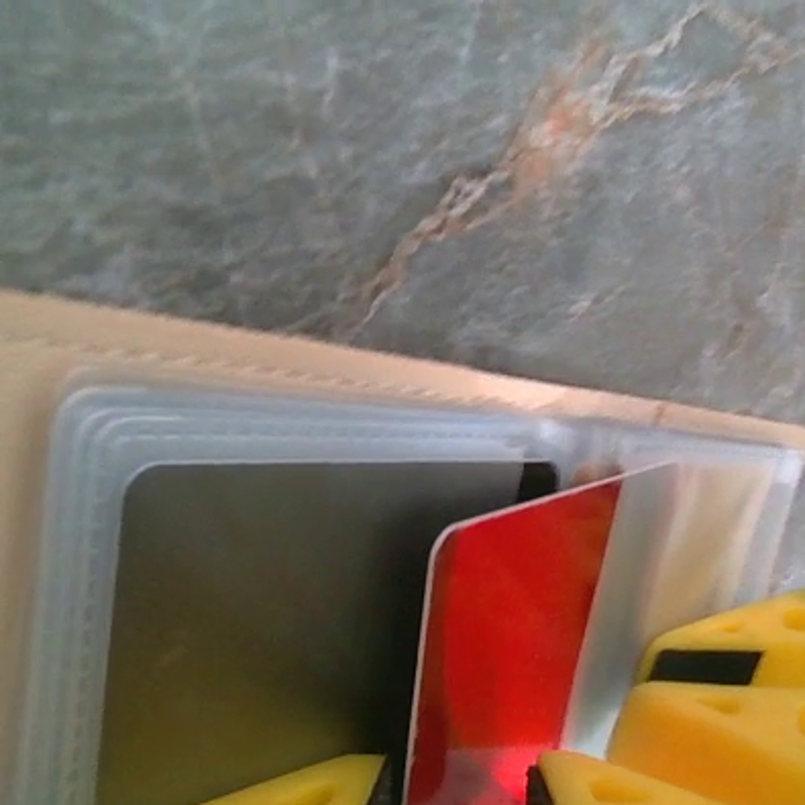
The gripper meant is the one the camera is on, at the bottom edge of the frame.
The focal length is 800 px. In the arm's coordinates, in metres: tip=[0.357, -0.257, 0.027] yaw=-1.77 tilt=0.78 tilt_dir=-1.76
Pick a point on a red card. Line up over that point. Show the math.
Red card: at (510, 632)
Spot straight below the gripper: (445, 777)
Gap right in the image ≈ 0.012 m
Gap up in the image ≈ 0.015 m
Image right, in the arm's axes = (cos(yaw), sin(yaw)) = (cos(-1.77), sin(-1.77)) = (-0.198, -0.980)
Image up, in the arm's axes = (-sin(yaw), cos(yaw)) = (0.980, -0.198)
Move = gap right × image right + gap up × image up = 0.012 × (-0.198, -0.980) + 0.015 × (0.980, -0.198) = (0.012, -0.015) m
New position = tip + move = (0.357, -0.257) + (0.012, -0.015) = (0.369, -0.272) m
Distance to move = √(0.012² + (-0.015)²) = 0.019 m
Lined up already (within 0.02 m)? 0.019 < 0.02, so yes
